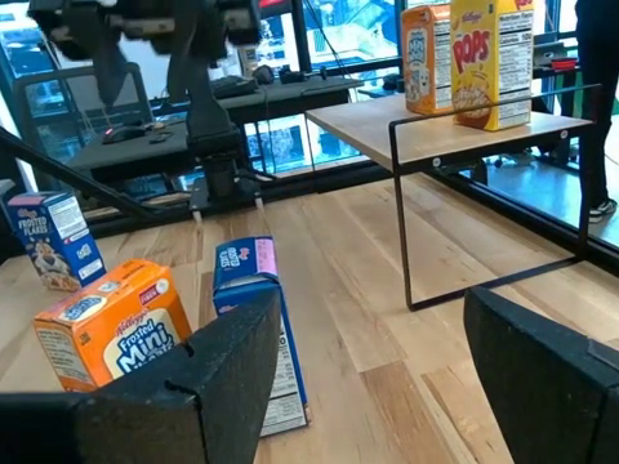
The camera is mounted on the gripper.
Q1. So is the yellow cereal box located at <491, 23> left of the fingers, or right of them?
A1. right

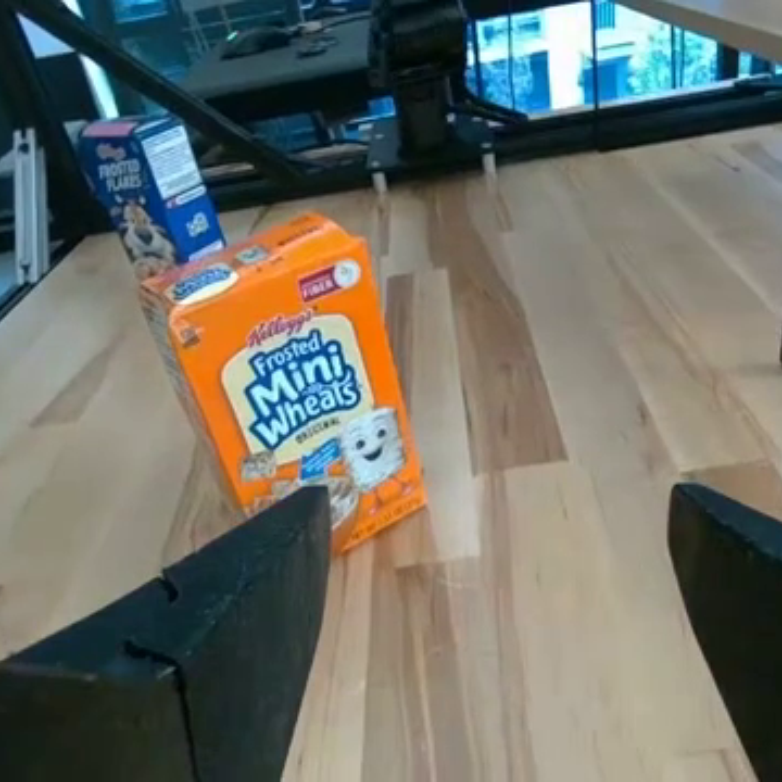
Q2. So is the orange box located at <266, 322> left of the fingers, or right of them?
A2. left

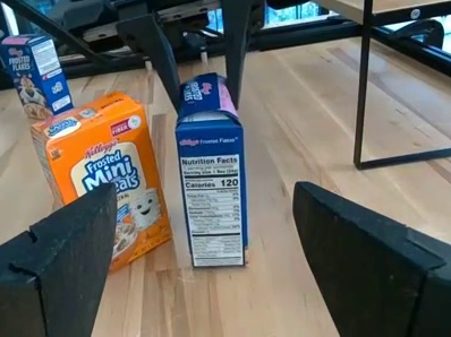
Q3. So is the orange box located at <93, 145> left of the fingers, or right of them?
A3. left

